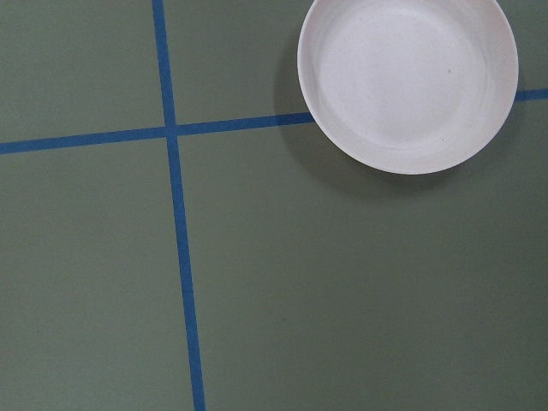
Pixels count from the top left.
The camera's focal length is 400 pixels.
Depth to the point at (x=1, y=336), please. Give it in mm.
354 mm.

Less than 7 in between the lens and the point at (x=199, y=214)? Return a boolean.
False

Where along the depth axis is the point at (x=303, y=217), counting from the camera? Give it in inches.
14.5 in.

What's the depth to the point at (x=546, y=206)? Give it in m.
0.378 m.

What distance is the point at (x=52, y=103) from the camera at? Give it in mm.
365 mm.

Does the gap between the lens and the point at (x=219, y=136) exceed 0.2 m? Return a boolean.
True

